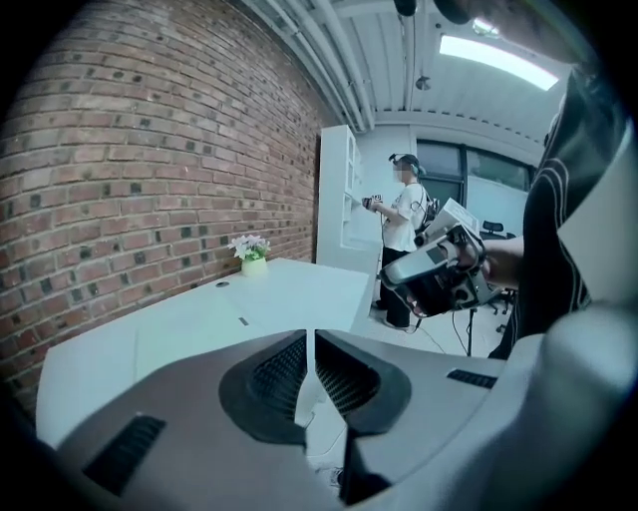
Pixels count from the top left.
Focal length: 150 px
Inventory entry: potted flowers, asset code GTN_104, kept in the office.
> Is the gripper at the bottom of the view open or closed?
The gripper looks nearly closed, with only a narrow gap between its tips.
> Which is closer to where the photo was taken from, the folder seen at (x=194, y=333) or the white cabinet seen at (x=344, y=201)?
folder
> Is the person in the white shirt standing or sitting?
Standing
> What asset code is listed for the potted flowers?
GTN_104
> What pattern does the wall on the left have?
Rows of reddish-brown bricks
